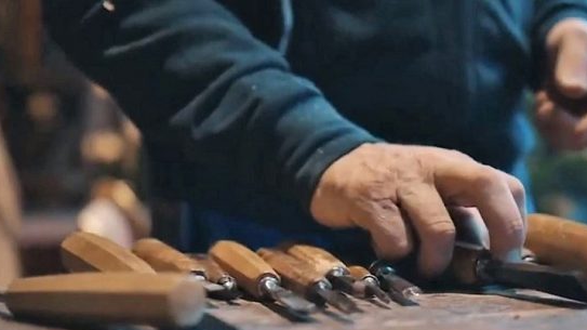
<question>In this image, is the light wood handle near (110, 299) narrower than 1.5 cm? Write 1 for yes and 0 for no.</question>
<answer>0</answer>
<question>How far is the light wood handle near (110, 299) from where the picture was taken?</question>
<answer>From where the picture was taken, the light wood handle near (110, 299) is about 87.1 cm away.</answer>
